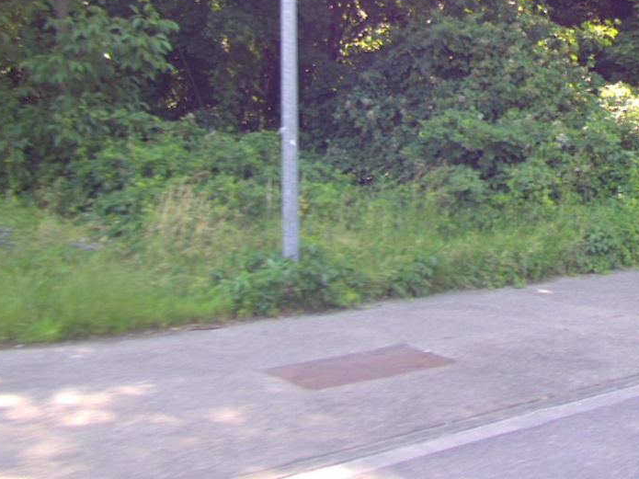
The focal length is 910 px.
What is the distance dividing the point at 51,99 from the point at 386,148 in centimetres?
505

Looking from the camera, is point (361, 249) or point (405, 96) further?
point (405, 96)

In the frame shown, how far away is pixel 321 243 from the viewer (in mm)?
9312

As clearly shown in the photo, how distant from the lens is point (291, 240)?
8.57 meters

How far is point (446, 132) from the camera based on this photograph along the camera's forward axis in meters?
13.0

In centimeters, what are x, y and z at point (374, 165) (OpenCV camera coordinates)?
(91, -116, 1486)

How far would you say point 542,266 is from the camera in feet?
32.6

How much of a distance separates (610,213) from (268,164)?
468cm

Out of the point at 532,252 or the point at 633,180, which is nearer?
the point at 532,252

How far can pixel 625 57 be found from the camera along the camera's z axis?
16599 millimetres

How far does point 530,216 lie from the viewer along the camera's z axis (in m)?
11.0

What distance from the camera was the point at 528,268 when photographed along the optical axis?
9.83 meters

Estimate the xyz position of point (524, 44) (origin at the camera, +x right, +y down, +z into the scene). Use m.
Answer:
(3.54, -3.23, 15.30)

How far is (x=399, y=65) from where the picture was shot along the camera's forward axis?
15.5 m

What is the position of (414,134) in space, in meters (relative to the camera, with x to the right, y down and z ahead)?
(1.51, -1.60, 14.40)

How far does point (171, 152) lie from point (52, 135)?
215 cm

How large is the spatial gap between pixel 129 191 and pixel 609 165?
6.55m

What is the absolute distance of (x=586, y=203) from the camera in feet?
38.7

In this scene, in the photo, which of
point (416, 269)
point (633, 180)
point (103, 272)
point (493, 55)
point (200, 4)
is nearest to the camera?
point (103, 272)

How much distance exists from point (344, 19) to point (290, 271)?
41.9 feet

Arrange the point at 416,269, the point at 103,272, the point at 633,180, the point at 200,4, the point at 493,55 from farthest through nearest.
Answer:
1. the point at 200,4
2. the point at 493,55
3. the point at 633,180
4. the point at 416,269
5. the point at 103,272

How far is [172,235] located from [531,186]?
433 cm

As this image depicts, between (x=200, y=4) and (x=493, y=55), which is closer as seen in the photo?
(x=493, y=55)
